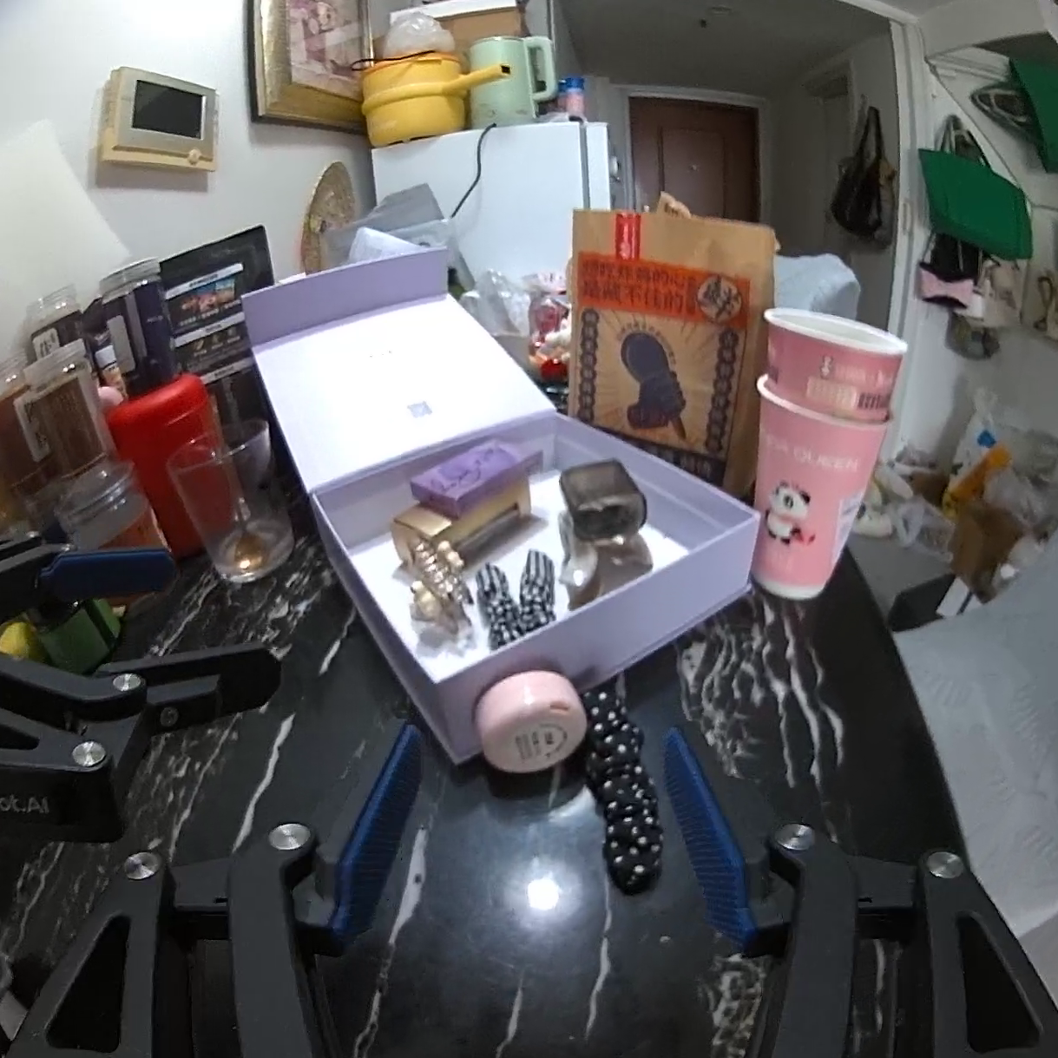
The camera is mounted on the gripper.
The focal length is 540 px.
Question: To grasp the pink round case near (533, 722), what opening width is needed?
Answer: 4.7 cm wide.

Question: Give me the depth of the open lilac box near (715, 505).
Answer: The open lilac box near (715, 505) sits about 33.7 cm away.

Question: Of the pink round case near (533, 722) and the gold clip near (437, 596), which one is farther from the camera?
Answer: Probably the gold clip.

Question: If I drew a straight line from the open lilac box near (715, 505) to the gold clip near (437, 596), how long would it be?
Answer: Estimated: 18.7 cm.

